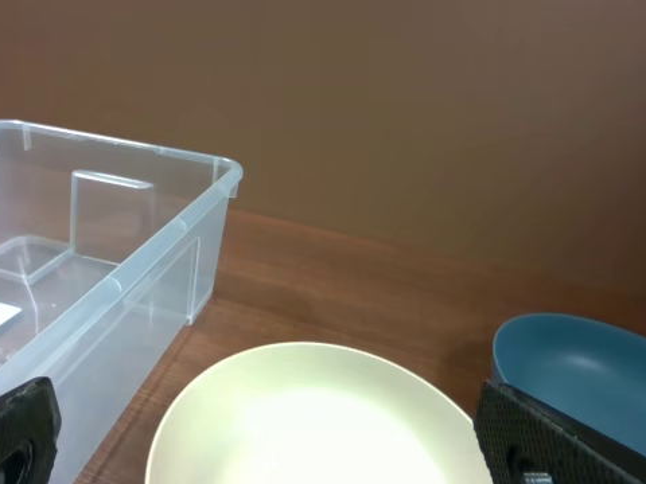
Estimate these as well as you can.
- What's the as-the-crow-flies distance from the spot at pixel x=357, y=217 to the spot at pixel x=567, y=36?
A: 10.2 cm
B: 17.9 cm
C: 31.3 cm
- C: 31.3 cm
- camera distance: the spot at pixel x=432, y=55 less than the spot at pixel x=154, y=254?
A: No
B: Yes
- A: No
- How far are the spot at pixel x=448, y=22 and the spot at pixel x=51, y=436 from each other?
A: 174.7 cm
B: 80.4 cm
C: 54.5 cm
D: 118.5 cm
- C: 54.5 cm
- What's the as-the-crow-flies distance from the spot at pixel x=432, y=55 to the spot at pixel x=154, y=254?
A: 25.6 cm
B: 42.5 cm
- B: 42.5 cm
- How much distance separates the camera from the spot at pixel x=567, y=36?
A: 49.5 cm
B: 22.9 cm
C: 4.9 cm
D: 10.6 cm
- A: 49.5 cm
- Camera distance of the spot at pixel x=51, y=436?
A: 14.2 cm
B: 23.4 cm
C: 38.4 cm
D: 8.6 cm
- D: 8.6 cm
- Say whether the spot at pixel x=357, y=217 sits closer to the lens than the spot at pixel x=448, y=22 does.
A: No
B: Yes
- A: No
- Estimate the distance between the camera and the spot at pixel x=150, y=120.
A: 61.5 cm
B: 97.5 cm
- A: 61.5 cm
